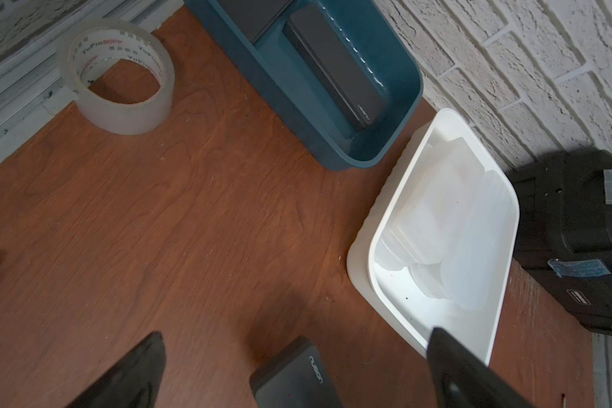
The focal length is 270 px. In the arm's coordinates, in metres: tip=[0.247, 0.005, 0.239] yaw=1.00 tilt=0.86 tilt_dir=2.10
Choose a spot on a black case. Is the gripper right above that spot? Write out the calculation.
Black case: at (291, 381)
Spot straight below the gripper: (200, 290)
Gap right in the picture ≈ 0.079 m
Gap up in the picture ≈ -0.077 m
Picture right, in the arm's axes = (cos(yaw), sin(yaw)) = (cos(1.00), sin(1.00)) = (0.540, 0.841)
Picture up, in the arm's axes = (-sin(yaw), cos(yaw)) = (-0.841, 0.540)
Move = gap right × picture right + gap up × picture up = 0.079 × (0.540, 0.841) + (-0.077) × (-0.841, 0.540) = (0.107, 0.025) m
New position = tip + move = (0.247, 0.005) + (0.107, 0.025) = (0.354, 0.030) m
Length of the move = √(0.107² + 0.025²) = 0.110 m
Lined up (within 0.02 m)? 0.110 ≥ 0.02, so no
